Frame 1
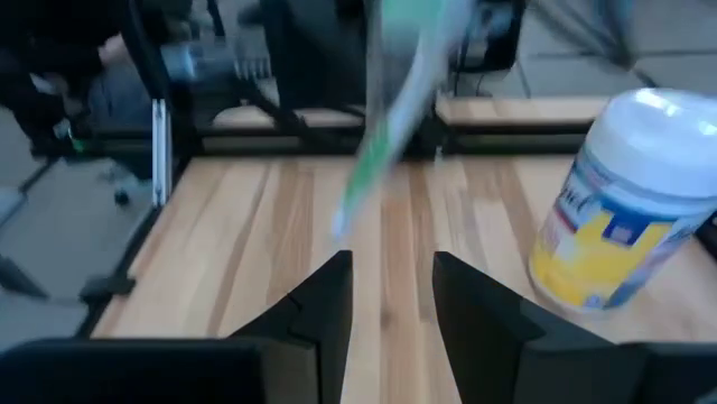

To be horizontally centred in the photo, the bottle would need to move left.
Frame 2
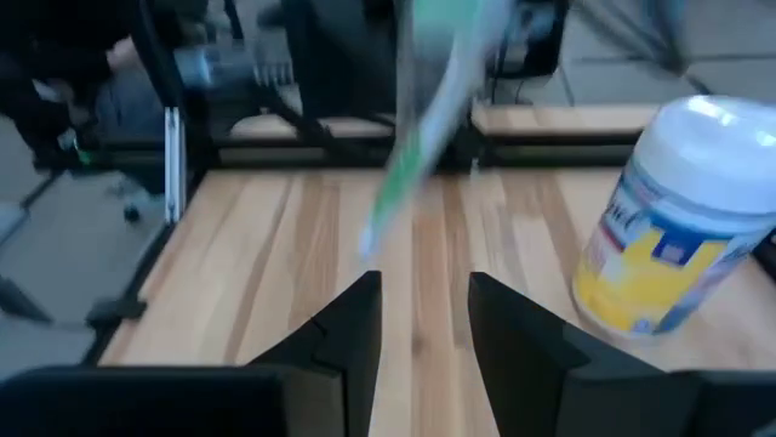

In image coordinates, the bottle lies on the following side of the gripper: right.
